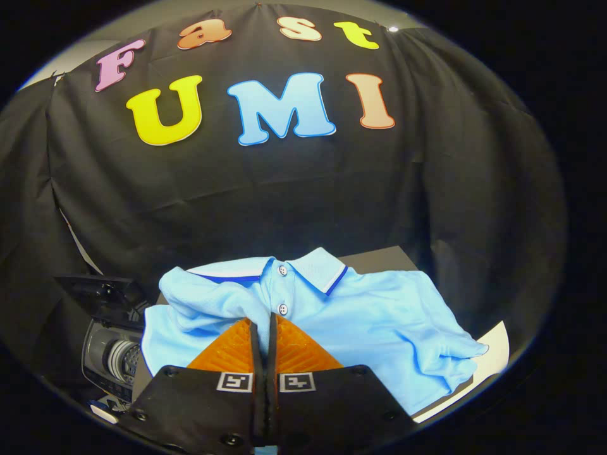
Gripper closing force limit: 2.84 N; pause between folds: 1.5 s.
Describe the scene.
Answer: A fisheye view shows a light blue polo shirt lying in front of a black cloth backdrop, with a gripper's black and orange fingers at the bottom. Colourful letters on the backdrop spell "Fast UMI". A dark object with a ringed, cylindrical part sits at the left.
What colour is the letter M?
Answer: The letter M is light blue.
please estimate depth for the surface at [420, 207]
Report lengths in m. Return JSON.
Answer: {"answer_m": 0.894}
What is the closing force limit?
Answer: The gripper closing force limit is 2.84 N.
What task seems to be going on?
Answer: The gripper seems to be handling a shirt, perhaps to fold it.
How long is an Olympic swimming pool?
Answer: 50 metres
